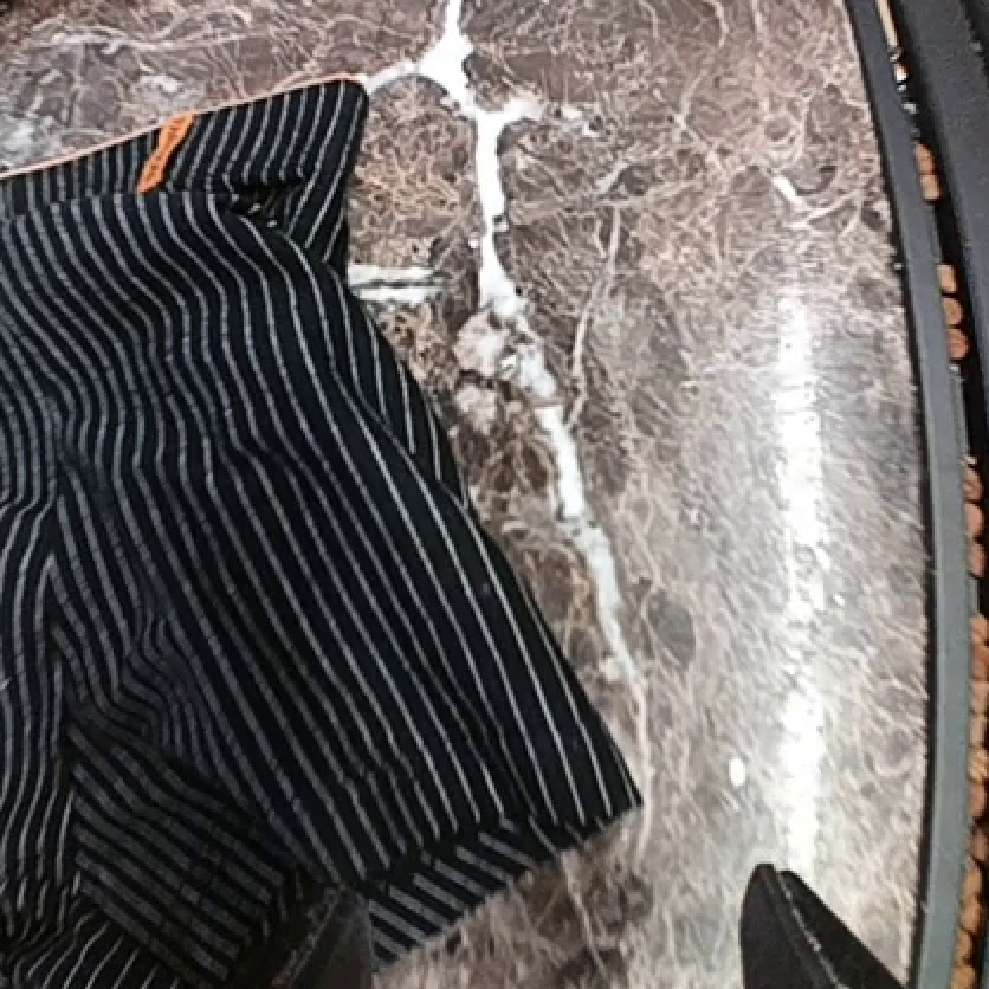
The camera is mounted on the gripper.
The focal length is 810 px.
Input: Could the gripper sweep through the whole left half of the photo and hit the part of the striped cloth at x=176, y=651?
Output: Yes.
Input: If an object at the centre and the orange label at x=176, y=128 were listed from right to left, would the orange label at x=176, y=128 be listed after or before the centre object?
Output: After.
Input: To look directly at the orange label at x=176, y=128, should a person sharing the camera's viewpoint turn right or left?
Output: Left.
